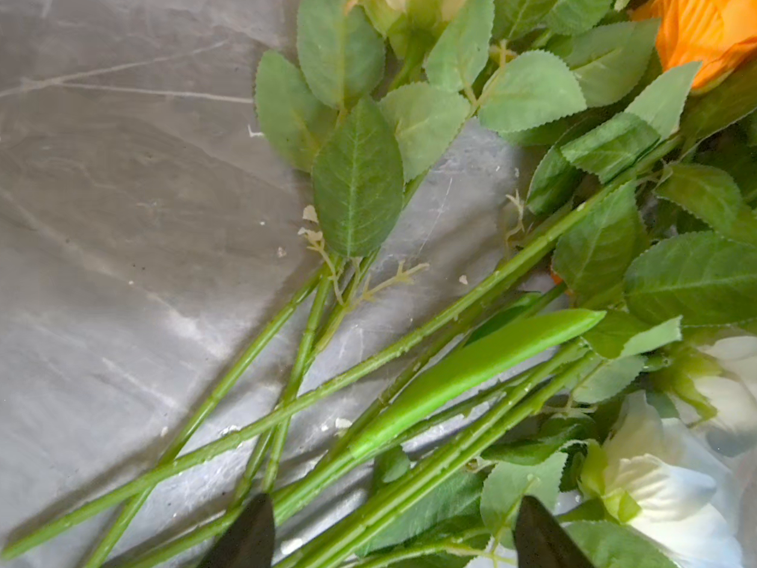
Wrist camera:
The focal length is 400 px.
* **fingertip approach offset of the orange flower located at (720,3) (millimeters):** 144
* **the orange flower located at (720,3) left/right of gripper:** right
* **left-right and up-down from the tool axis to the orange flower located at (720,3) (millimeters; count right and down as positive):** (143, -113)
